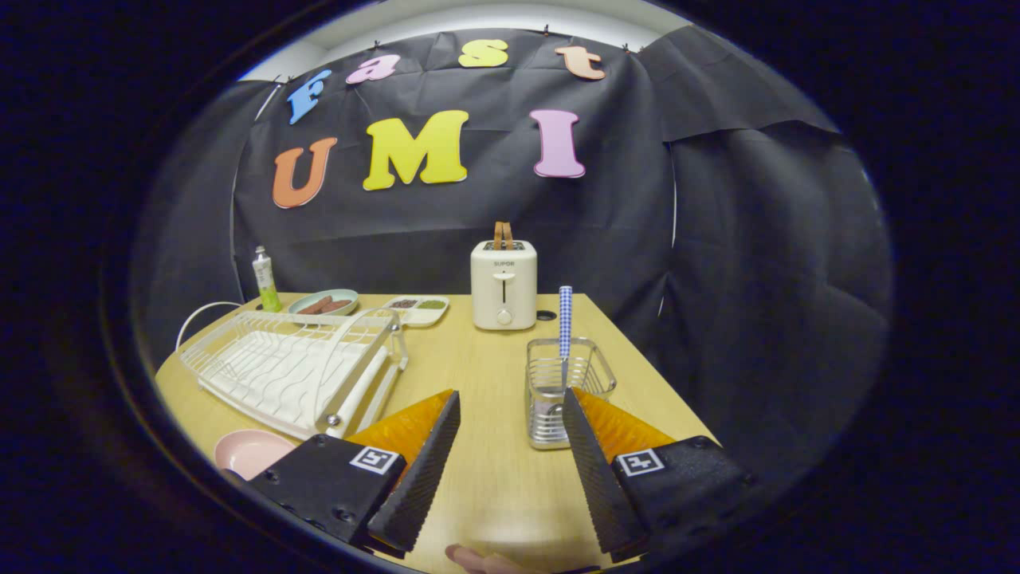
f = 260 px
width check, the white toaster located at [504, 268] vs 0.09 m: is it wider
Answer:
Yes
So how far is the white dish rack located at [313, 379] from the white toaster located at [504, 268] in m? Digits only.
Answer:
0.377
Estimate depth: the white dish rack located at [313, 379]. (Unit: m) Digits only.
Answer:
0.259
